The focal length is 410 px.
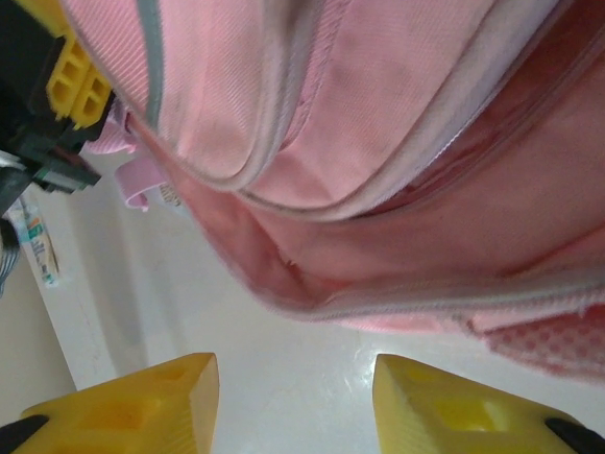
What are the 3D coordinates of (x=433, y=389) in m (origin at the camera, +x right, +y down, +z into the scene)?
(0.023, 0.029, 0.074)

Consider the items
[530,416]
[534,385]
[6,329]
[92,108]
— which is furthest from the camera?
[6,329]

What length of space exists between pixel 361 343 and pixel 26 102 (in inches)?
7.94

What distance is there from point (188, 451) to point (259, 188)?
3.56 inches

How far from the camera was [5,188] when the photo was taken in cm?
19.9

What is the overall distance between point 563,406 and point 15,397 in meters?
0.822

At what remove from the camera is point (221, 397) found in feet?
1.132

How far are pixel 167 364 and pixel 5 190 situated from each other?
0.570 feet

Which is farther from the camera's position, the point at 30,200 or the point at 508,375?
the point at 30,200

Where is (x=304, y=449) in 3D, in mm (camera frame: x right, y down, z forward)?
(1, 155, 284)

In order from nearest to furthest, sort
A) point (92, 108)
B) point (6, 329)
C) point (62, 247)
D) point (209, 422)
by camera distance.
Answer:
point (209, 422) < point (92, 108) < point (62, 247) < point (6, 329)

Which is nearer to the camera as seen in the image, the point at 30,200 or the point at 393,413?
the point at 393,413

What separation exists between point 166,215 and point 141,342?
18.7 centimetres

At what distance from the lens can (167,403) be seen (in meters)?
0.068

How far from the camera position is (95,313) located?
514 millimetres

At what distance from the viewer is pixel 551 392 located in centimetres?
16.0

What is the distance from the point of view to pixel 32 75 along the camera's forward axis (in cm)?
18.4

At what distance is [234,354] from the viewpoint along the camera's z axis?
0.312 meters

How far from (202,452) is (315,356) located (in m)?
0.173

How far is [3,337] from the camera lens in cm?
68.1

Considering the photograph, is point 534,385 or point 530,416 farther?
point 534,385

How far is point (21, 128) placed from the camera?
18.6 centimetres

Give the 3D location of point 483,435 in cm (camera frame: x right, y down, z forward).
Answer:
(2.6, 3.1, 6.0)
